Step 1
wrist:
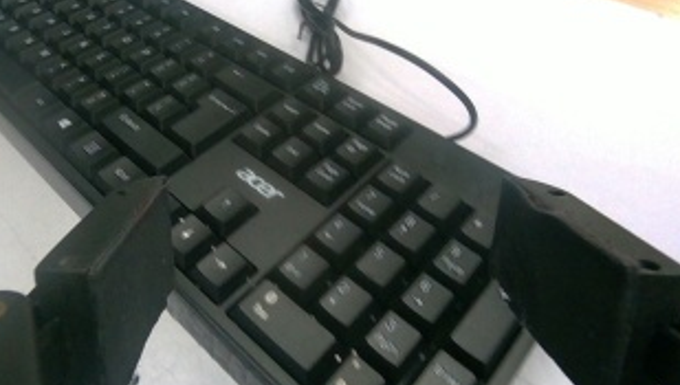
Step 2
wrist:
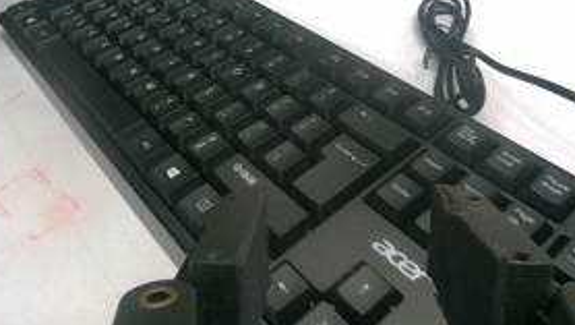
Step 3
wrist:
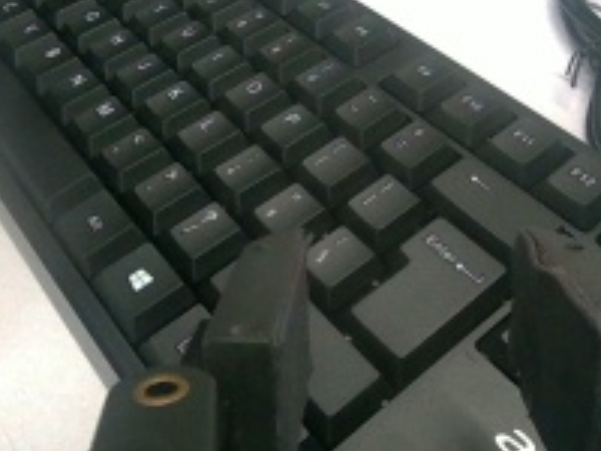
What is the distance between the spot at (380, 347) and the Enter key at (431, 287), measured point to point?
roughly 18 mm

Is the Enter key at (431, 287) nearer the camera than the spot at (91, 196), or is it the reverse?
the Enter key at (431, 287)

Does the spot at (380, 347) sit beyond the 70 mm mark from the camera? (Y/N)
Y

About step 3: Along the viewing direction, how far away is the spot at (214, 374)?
roughly 73 mm

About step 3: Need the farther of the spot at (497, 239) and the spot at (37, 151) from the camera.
the spot at (37, 151)

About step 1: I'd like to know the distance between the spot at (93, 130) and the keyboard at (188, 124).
roughly 44 mm

